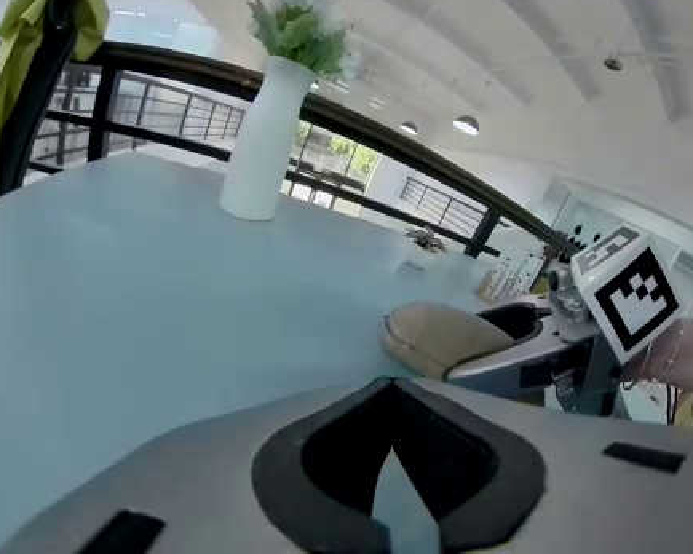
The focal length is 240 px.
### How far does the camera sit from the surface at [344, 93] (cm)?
Roughly 522.2 centimetres

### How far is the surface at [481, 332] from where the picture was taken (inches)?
Roughly 6.8 inches

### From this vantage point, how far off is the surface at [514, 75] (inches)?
Roughly 104.6 inches

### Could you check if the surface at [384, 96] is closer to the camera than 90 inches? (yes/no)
No

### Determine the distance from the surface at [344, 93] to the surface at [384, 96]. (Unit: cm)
Roughly 104.8 centimetres

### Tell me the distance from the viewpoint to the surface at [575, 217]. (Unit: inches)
Roughly 139.6 inches

